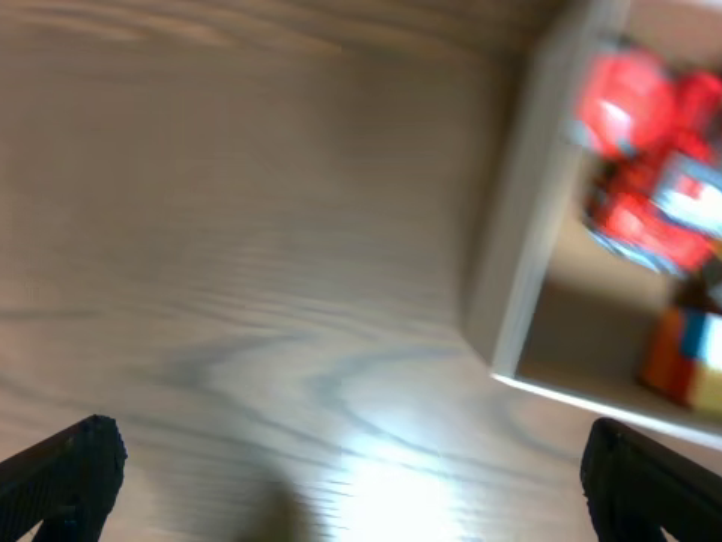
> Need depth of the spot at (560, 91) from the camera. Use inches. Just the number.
9.7
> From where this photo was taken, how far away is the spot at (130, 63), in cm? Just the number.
31.0
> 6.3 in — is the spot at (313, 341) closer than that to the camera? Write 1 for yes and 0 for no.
0
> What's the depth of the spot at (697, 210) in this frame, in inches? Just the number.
9.3
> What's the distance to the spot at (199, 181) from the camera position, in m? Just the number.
0.314
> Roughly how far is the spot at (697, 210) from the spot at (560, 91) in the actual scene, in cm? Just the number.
8.7
